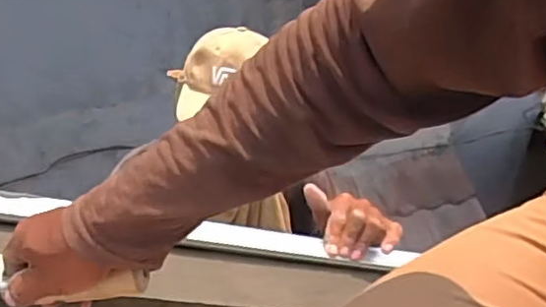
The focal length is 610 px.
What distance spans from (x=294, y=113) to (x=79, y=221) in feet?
0.547

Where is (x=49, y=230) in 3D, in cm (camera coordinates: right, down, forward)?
(-16.2, 5.7, 42.9)

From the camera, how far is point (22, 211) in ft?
2.025

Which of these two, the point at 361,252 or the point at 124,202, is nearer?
the point at 124,202

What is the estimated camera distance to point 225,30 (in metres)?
1.031

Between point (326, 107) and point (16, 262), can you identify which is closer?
point (326, 107)

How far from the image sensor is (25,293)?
0.441 meters

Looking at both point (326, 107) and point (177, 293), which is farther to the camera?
point (177, 293)

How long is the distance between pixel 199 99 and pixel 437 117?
2.130 ft

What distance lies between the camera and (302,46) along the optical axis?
0.400m

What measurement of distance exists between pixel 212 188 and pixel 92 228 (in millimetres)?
88

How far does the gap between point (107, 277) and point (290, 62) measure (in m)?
0.205

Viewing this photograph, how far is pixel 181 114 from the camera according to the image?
102.4 centimetres

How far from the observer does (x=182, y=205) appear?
417 millimetres

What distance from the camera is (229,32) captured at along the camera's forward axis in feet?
3.363

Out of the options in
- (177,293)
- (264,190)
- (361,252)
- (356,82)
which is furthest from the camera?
(361,252)

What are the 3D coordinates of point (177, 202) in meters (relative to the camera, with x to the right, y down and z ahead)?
(-0.065, 0.033, 0.415)

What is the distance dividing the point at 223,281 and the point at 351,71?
15.56 inches

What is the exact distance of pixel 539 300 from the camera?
46.2 cm

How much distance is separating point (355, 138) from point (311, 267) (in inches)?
16.97

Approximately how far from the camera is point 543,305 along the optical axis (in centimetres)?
46.0

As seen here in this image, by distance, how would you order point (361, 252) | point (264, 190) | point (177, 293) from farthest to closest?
point (361, 252), point (177, 293), point (264, 190)

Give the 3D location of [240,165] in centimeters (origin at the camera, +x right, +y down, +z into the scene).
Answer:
(-2.3, 0.8, 41.1)
